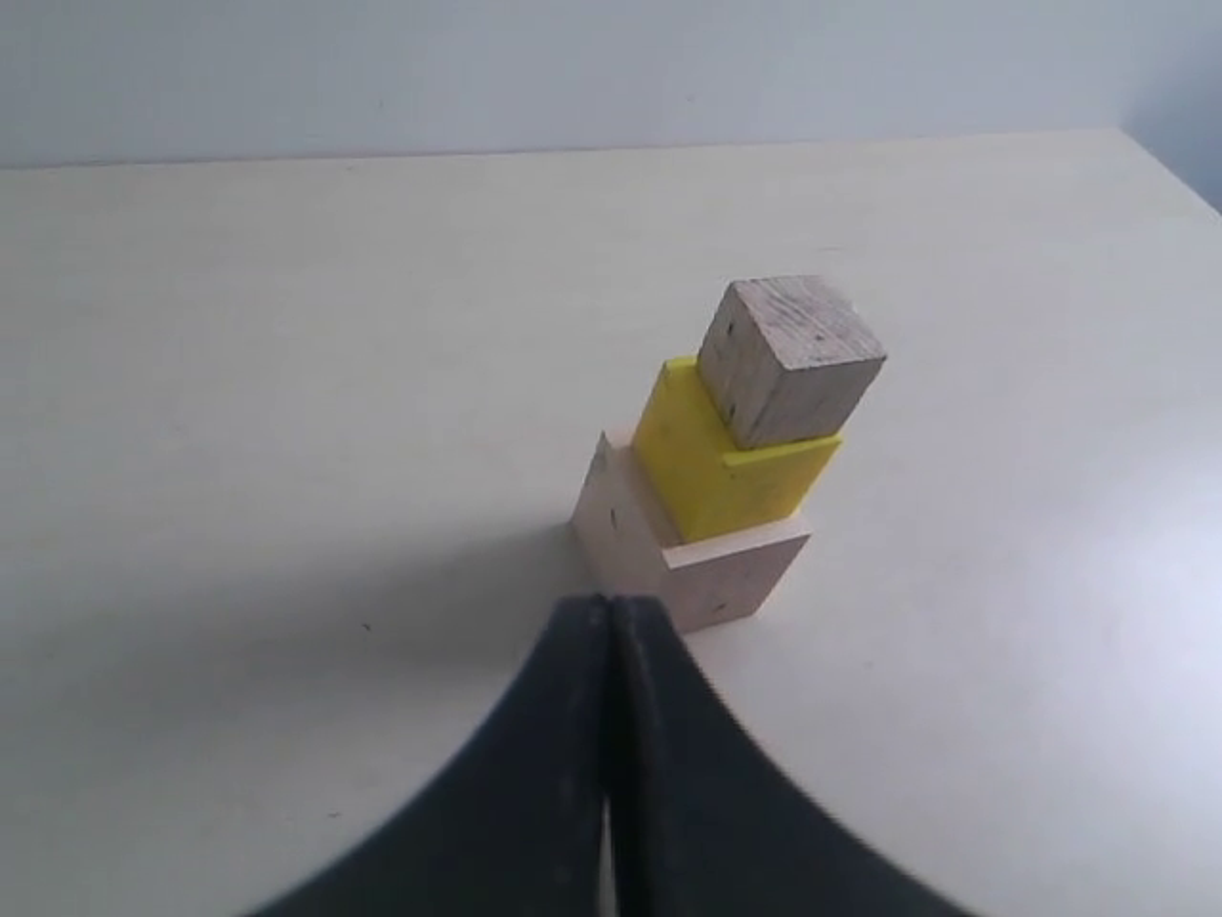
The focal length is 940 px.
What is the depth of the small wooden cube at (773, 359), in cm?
38.4
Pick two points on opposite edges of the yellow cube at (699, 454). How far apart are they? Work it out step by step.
Actual span ≈ 8.2 cm
Opposite edges: (641, 423), (797, 507)
Span in pixels = sqrt((797 - 641)^2 + (507 - 423)^2) = 177 px
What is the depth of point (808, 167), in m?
0.818
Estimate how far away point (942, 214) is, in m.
0.816
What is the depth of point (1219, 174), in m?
1.151
